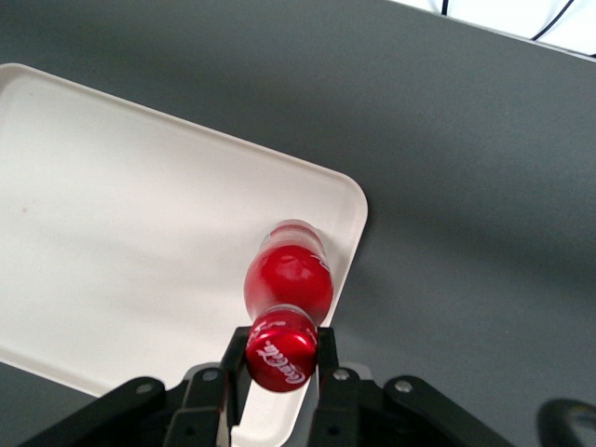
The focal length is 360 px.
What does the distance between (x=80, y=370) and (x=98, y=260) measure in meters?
0.106

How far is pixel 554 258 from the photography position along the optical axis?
0.329 m

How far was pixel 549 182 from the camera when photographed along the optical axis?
0.329m

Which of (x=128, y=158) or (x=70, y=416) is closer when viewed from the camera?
(x=70, y=416)

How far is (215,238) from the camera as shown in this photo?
1.102ft

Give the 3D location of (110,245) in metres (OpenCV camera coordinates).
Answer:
(-0.182, 0.020, 0.339)

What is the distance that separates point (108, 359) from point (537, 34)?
50.6 centimetres

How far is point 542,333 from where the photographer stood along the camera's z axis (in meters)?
0.328

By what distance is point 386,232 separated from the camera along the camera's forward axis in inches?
13.08

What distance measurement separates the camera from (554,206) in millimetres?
329

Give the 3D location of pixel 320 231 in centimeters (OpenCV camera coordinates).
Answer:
(1.7, 0.7, 33.3)

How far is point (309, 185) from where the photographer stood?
0.334 metres

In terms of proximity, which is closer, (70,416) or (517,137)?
(70,416)

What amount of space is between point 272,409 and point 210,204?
200mm

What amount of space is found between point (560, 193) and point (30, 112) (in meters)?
0.507

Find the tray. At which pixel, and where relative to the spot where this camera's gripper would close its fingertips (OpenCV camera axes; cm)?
[140,233], offset (-14.4, -4.4, 18.3)

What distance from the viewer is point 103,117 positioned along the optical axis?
340 millimetres
